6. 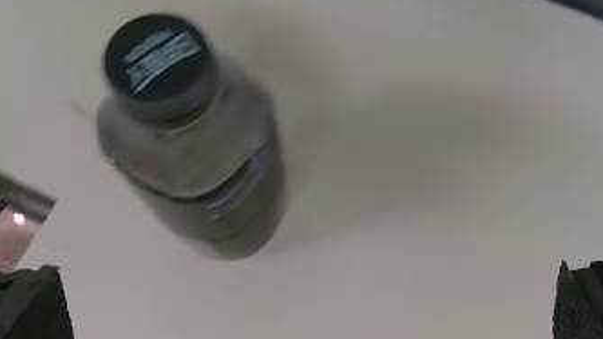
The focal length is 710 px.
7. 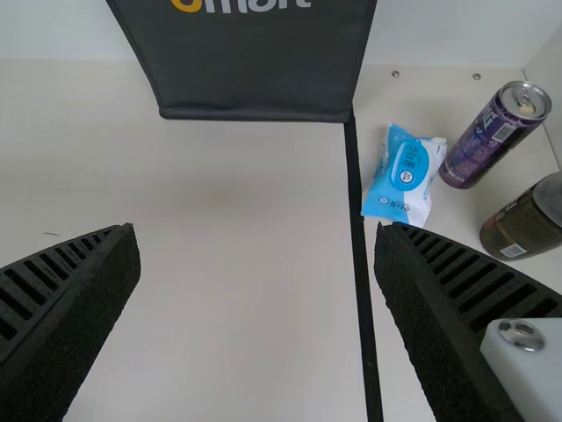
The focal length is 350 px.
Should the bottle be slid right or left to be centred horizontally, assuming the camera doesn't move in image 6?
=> Right
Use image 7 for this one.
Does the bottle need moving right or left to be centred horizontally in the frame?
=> Left
